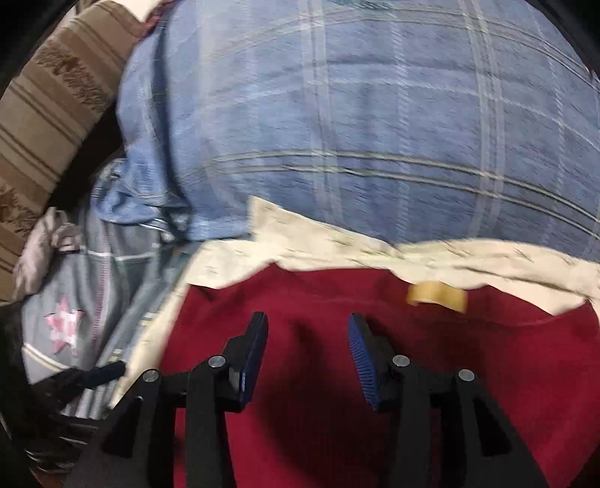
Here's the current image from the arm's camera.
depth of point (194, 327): 17 cm
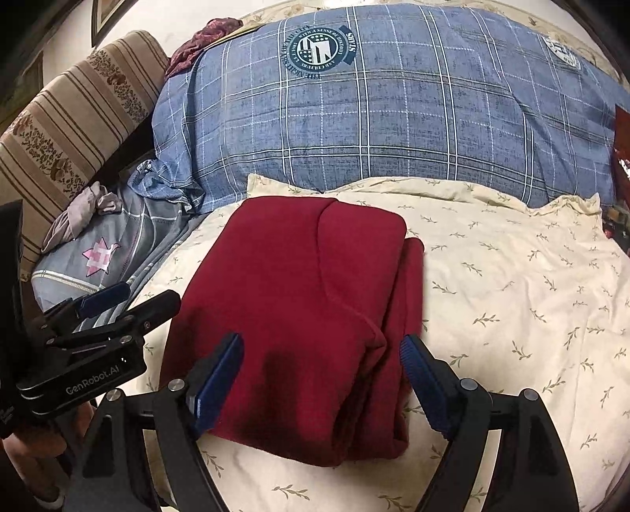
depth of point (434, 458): 11 cm
